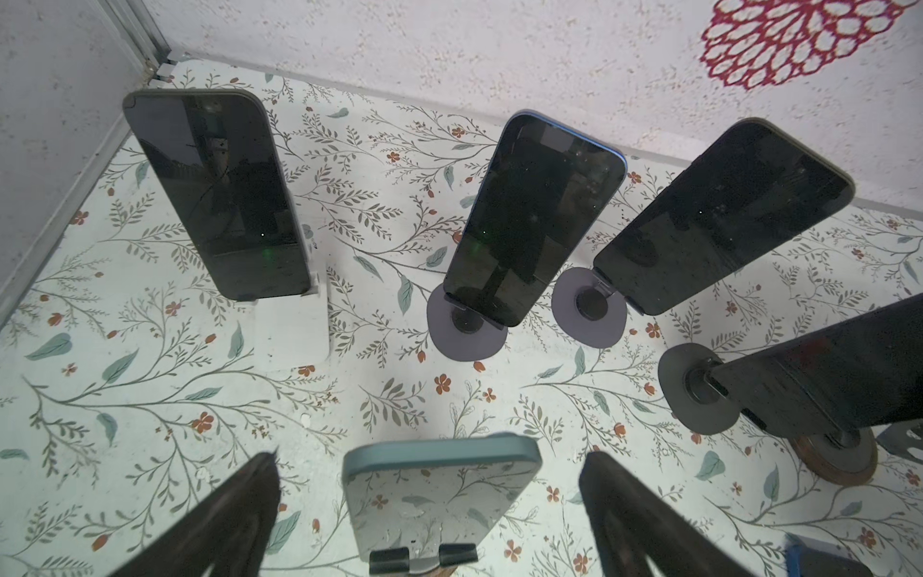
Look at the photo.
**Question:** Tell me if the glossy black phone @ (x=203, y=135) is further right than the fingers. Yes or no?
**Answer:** No.

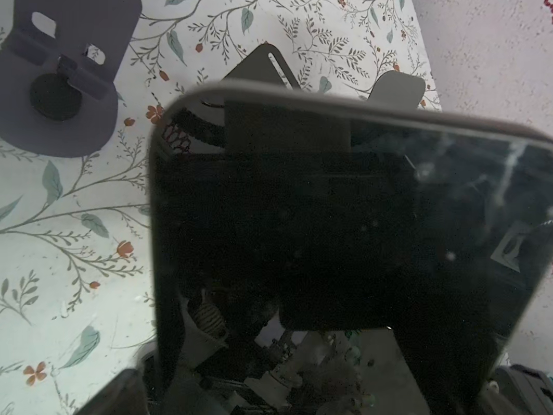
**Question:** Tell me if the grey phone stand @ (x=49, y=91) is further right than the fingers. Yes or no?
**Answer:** No.

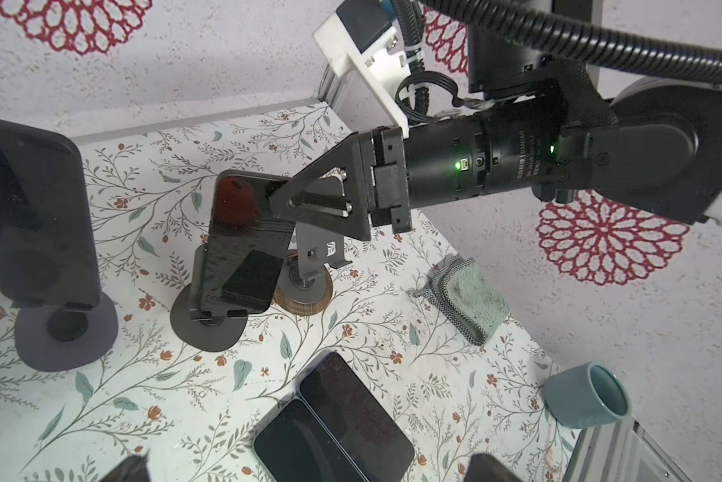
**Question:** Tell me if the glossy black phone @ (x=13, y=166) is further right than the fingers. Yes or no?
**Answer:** No.

